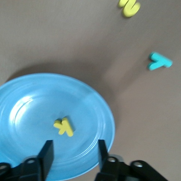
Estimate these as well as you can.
Counting only the direction the gripper points, the blue plate seen at 12,113 is ahead of the jaw tips by 6 cm.
Relative to where the gripper currently aims, the blue plate seen at 12,113 lies 10 cm to the left and 3 cm up.
